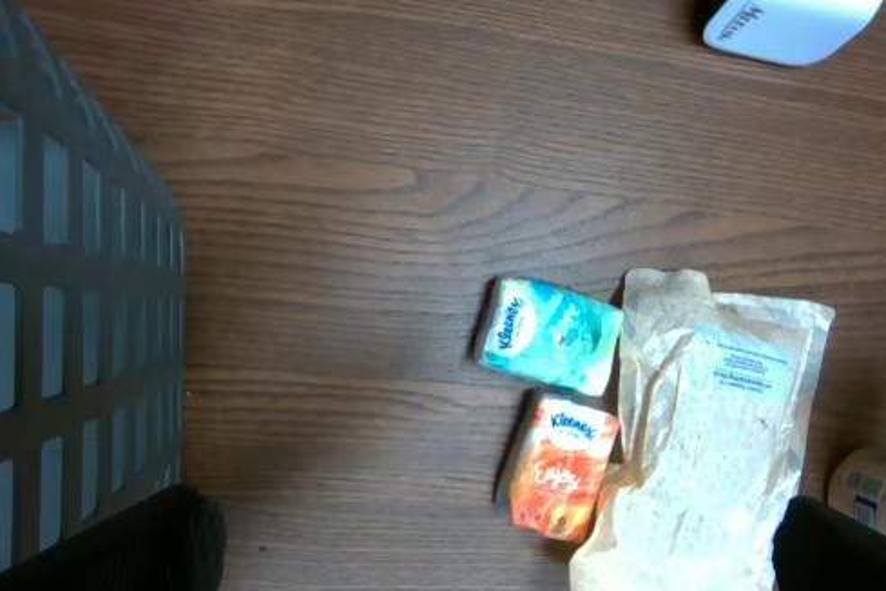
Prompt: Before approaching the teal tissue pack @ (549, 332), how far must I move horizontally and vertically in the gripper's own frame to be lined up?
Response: It's 1.2 inches to the right and 3.2 inches down in the gripper's frame.

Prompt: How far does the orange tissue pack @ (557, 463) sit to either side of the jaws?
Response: Looks like 1.4 inches to the right.

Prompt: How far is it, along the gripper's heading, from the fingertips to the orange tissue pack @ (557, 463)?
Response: I'd say 7.5 inches.

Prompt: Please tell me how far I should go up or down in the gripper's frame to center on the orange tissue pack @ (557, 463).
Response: You'd move 5.9 inches down.

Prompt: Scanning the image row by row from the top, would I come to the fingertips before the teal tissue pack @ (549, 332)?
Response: No.

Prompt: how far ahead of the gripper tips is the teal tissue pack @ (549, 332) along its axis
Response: That'd be 8.6 inches.

